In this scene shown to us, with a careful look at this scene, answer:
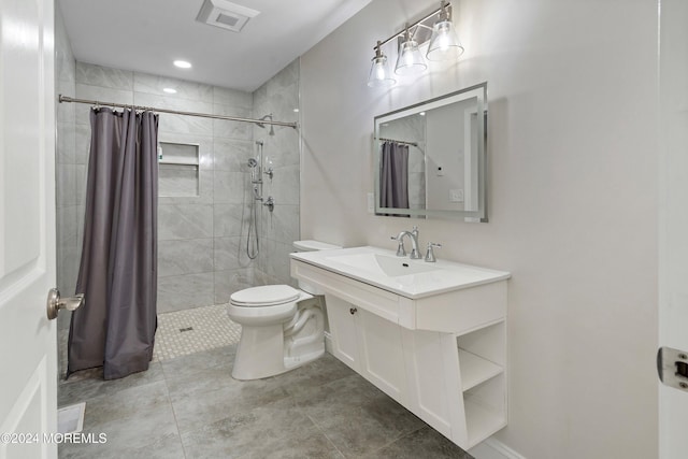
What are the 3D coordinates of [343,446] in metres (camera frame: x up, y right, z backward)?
(-1.04, 0.00, -1.71)

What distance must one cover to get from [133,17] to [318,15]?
1.31 meters

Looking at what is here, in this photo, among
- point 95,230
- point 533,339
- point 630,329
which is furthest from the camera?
point 95,230

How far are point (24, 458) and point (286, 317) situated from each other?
1.77m

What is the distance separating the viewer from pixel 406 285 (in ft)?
4.46

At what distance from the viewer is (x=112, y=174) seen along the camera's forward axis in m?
2.52

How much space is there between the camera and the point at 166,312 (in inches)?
149

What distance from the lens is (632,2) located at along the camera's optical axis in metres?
1.15

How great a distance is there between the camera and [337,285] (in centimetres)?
170

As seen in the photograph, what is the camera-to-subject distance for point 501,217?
5.10 feet

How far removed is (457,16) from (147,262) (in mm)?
2486

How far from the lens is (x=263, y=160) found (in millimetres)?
3957

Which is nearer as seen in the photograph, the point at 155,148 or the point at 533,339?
the point at 533,339

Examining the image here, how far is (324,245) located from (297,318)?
22.9 inches

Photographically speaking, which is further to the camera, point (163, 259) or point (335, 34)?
point (163, 259)

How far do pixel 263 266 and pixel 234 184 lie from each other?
3.31ft

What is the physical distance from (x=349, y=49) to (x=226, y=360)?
94.0 inches

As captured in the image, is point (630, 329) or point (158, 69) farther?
point (158, 69)

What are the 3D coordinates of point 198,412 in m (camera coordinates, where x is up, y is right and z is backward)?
(-1.01, -0.80, -1.97)

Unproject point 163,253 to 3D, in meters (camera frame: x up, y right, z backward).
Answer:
(-0.25, -1.89, -3.76)

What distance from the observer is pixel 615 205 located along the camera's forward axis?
1207 mm

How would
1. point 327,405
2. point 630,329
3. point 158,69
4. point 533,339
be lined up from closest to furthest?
point 630,329, point 533,339, point 327,405, point 158,69

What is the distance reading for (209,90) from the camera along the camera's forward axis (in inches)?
155
